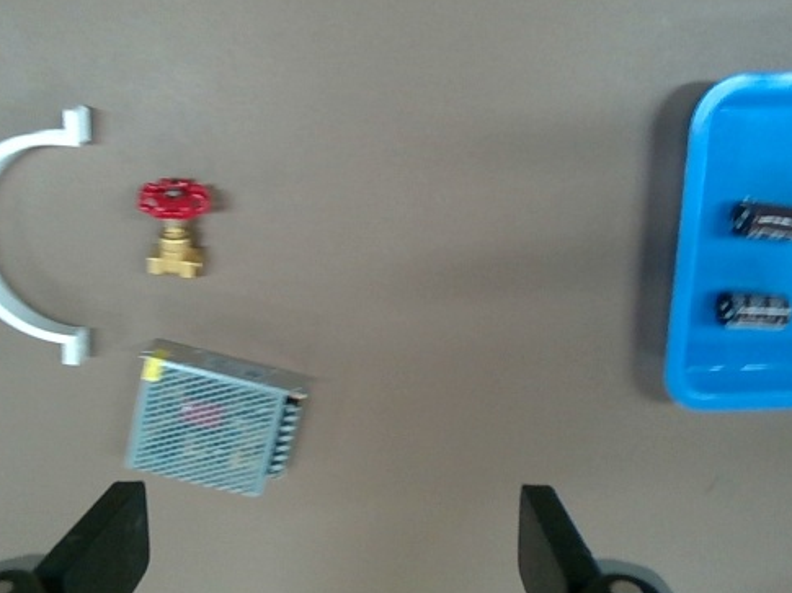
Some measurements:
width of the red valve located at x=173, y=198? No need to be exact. approximately 49 millimeters
